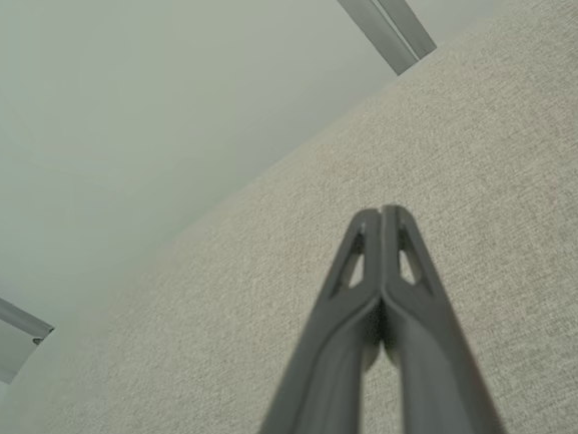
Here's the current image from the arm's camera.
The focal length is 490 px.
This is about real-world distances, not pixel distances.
est. distance point (243, 88) to point (292, 26): 13 centimeters
point (243, 88) depth estimate: 77 centimeters
depth to point (47, 247): 105 centimeters
greater camera distance (point (175, 398), point (292, 26)): Point (292, 26)
more remote of point (134, 229) and point (116, 312): Point (134, 229)
depth of point (139, 373): 40 centimeters
